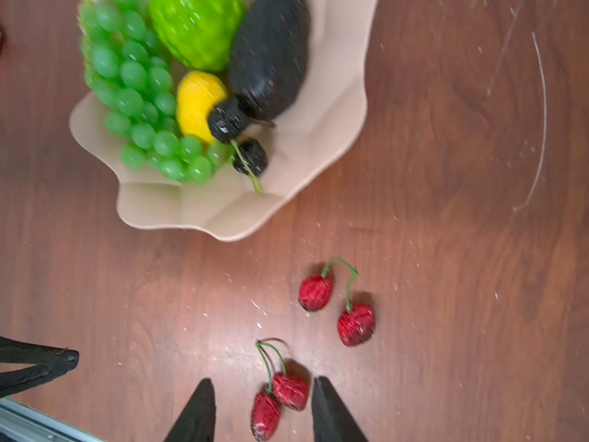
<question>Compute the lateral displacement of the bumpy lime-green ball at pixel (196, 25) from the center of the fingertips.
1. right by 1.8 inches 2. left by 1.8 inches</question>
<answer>2</answer>
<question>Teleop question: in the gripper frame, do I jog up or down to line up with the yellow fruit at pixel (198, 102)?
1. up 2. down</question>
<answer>1</answer>
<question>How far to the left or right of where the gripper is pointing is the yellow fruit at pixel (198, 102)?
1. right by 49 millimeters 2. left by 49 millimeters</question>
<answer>2</answer>
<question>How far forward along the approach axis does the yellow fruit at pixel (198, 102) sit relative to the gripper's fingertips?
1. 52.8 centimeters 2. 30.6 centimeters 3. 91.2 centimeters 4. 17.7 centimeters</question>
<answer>4</answer>
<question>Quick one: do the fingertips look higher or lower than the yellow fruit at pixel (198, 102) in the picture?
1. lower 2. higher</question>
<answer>1</answer>
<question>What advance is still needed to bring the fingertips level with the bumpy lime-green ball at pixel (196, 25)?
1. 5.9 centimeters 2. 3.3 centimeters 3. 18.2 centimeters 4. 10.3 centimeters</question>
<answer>3</answer>
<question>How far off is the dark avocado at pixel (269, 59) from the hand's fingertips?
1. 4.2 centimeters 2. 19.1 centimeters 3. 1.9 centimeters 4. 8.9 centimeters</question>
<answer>2</answer>
